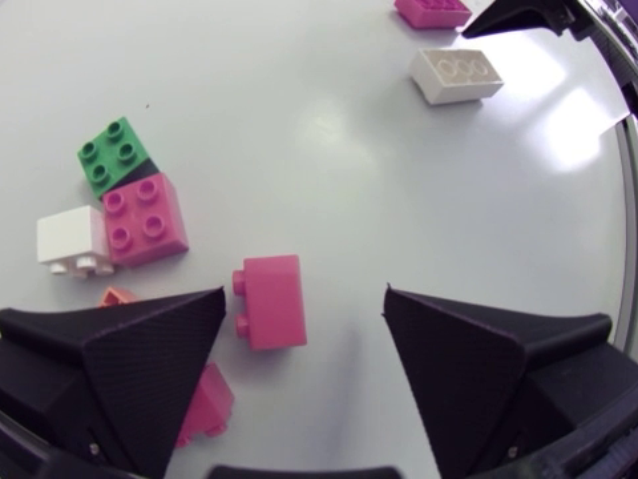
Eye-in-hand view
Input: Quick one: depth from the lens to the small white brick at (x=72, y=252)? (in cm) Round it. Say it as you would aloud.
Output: nine centimetres
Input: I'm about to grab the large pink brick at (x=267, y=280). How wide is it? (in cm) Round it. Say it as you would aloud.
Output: two centimetres
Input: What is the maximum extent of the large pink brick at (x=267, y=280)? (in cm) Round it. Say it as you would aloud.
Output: three centimetres
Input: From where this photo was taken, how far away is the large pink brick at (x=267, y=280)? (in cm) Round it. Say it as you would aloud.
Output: ten centimetres
